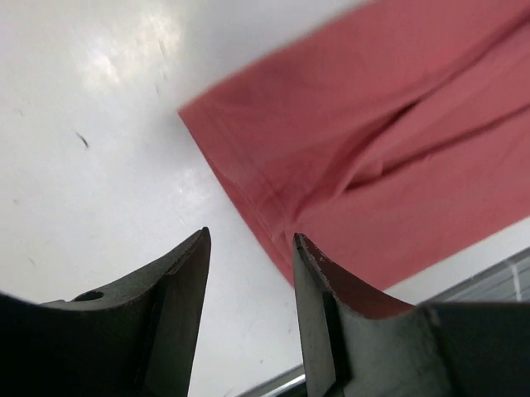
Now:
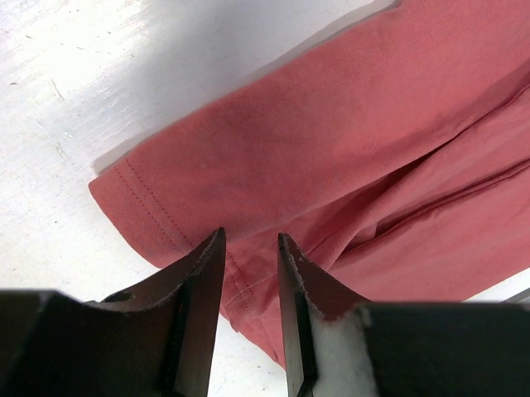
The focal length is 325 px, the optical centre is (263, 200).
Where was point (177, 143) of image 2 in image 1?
[239, 81]
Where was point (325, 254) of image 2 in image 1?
[342, 177]
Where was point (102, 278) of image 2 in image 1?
[172, 193]
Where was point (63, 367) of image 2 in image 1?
on the gripper
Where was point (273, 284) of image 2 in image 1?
[301, 204]
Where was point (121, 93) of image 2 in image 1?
[205, 46]
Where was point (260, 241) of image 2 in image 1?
[292, 166]
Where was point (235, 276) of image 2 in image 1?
[272, 194]
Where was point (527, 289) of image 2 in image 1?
[523, 249]
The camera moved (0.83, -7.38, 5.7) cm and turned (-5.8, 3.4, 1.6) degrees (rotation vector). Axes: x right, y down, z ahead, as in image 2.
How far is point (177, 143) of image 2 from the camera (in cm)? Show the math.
In image 1: (239, 81)
Lens distortion: small
Without the rotation = (239, 81) rotated by (5.8, -3.4, -1.6) degrees = (214, 42)
Disparity in y = 42 − 143 = -101 px
Pixels from centre = 42 − 200 = -158 px
Depth = (focal length × move down − pixels from centre × move ahead) / disparity = (325 × (-7.38) − (-158) × 5.7) / (-101) = (-2398.5 − (-900.6)) / (-101) = -1497.9 / (-101) = 14.8 cm
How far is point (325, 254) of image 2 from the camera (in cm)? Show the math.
In image 1: (342, 177)
Lens distortion: small
Without the rotation = (342, 177) rotated by (5.8, -3.4, -1.6) degrees = (322, 142)
Disparity in y = 142 − 254 = -112 px
Pixels from centre = 142 − 200 = -58 px
Depth = (focal length × move down − pixels from centre × move ahead) / disparity = (325 × (-7.38) − (-58) × 5.7) / (-112) = (-2398.5 − (-330.6)) / (-112) = -2067.9 / (-112) = 18.5 cm
